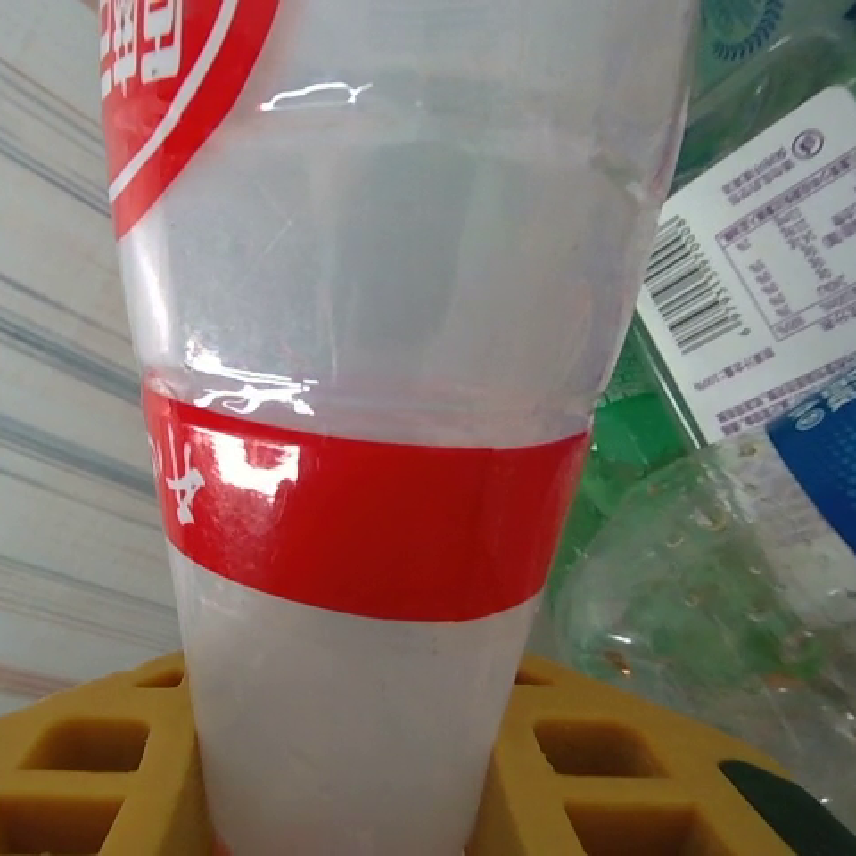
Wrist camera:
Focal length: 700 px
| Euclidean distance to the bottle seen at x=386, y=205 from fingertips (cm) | 6.7 |
